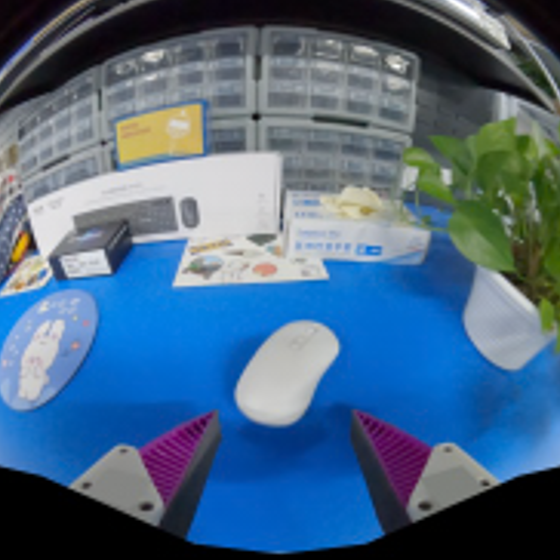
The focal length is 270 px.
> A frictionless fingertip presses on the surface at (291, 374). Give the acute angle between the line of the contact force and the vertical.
About 9 deg
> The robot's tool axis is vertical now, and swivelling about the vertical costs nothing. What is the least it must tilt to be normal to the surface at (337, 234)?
About 90 deg
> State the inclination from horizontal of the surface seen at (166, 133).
About 89 deg
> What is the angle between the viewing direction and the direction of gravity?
About 53 deg
